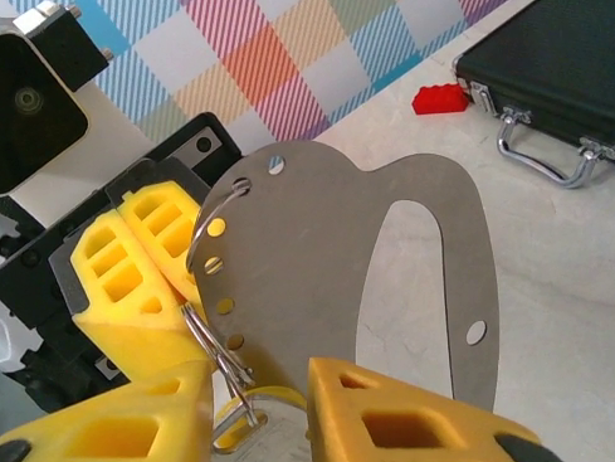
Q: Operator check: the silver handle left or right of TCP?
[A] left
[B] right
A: B
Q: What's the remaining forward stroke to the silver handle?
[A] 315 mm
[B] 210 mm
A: A
